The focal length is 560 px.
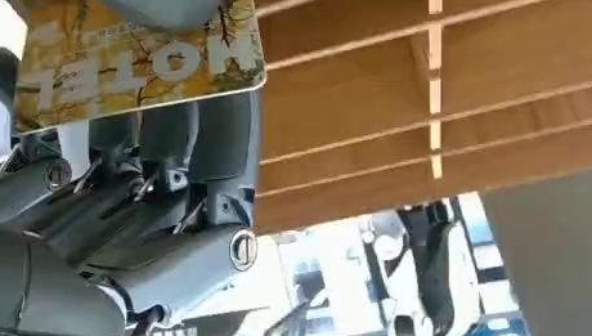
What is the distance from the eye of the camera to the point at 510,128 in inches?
8.74

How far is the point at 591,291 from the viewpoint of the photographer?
1.088 feet

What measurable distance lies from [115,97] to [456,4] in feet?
0.321

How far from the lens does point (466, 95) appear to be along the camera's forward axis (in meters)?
0.200

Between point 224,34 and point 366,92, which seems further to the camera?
point 366,92

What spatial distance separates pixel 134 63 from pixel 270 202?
0.146 m

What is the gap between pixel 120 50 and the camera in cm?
11.9

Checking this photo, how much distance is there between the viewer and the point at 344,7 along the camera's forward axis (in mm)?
163

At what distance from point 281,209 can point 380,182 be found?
45mm

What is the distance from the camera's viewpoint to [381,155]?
22.7cm

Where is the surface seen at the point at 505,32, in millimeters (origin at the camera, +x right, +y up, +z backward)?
(71, 47, -202)

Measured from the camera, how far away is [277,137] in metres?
0.209

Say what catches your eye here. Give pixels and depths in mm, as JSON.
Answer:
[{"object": "hotel card", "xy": [140, 58], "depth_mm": 118}]

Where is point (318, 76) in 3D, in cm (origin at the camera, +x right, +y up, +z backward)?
(0.8, 3.4, -21.1)

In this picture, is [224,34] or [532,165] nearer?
[224,34]

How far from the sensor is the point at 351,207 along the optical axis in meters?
0.256
